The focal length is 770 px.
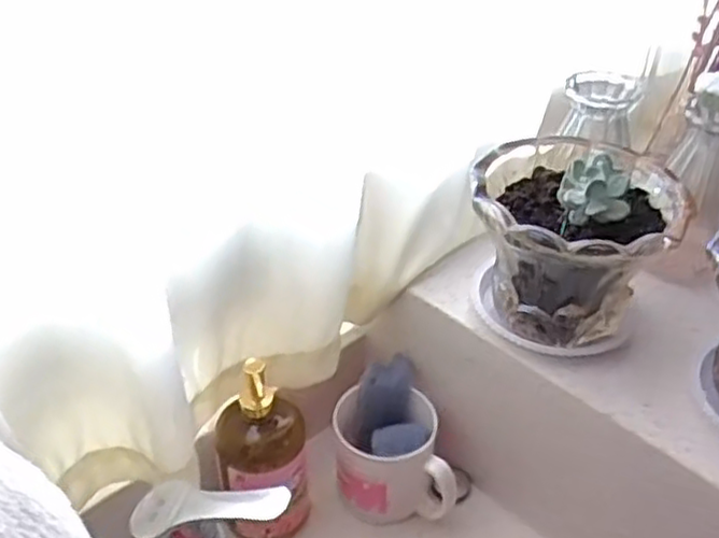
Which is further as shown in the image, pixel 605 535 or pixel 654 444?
pixel 605 535

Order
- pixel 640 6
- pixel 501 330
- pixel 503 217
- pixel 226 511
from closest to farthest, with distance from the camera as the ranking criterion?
pixel 226 511
pixel 503 217
pixel 501 330
pixel 640 6

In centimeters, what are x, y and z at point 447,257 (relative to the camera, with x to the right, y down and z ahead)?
(7.8, -1.0, 68.2)

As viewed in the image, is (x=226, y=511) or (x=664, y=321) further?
(x=664, y=321)

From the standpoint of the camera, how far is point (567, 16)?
33.82 inches

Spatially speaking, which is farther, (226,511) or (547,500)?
(547,500)

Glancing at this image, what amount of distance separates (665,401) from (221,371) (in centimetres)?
34.1

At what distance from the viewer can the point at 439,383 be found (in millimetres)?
704

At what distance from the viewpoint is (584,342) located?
586 mm

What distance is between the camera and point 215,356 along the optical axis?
0.61 metres

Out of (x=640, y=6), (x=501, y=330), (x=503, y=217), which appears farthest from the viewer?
(x=640, y=6)

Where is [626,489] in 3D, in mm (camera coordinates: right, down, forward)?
(200, 165, 574)

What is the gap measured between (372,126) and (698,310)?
2.067 ft

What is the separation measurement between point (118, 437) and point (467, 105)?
0.75m

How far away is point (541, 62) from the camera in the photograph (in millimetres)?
987

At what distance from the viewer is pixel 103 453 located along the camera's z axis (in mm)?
567

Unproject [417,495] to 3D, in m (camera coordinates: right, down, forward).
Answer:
(0.051, 0.200, 0.678)

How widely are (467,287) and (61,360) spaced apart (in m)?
0.34

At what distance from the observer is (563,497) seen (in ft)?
2.07

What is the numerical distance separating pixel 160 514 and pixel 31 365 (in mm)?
124

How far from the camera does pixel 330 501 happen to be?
2.312 ft

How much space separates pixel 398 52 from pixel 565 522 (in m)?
0.61

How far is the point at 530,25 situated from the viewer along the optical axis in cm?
89.3
